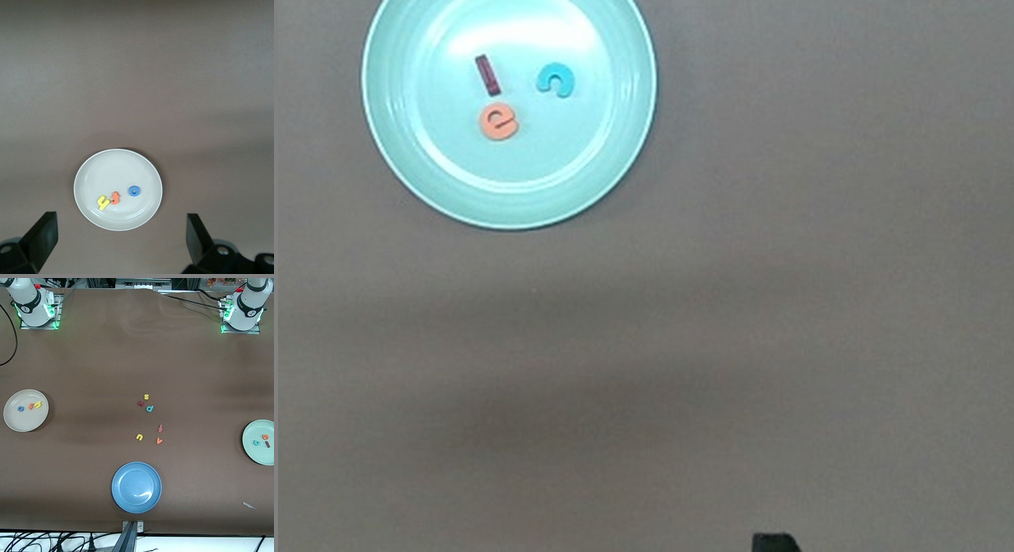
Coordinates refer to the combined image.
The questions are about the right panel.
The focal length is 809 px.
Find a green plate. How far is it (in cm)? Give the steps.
Pixel: (457, 9)
Edges: (361, 81), (655, 81)
Apparent span = 655 - 361 = 294 px
Real span ≈ 19.7 cm
Distance = focal length * real span / apparent span = 809 * 19.7 / 294 = 54.2 cm
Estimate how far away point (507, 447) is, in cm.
60.9
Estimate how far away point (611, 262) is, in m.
0.587
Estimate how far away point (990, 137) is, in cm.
57.5
